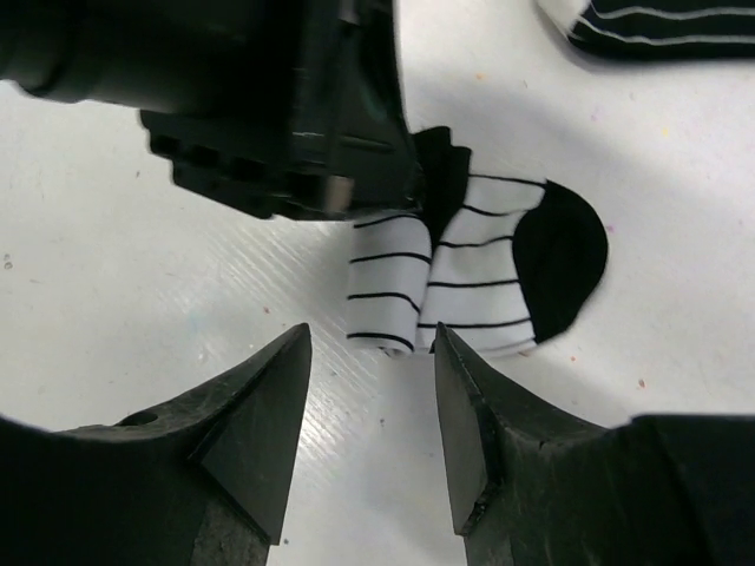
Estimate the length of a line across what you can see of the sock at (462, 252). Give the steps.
True size ≈ 10.4 cm
Opposite edges: (354, 246), (605, 261)
Apparent size = sqrt((605 - 354)^2 + (261 - 246)^2) = 251 px
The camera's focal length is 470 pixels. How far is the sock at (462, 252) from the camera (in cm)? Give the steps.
Distance = focal length * true size / apparent size = 470 * 10.4 / 251 = 19.5 cm
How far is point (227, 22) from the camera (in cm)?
9.4
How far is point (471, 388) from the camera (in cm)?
9.3
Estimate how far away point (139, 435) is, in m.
0.06
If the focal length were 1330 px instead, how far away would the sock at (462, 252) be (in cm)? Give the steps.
Distance = focal length * true size / apparent size = 1330 * 10.4 / 251 = 55.1 cm
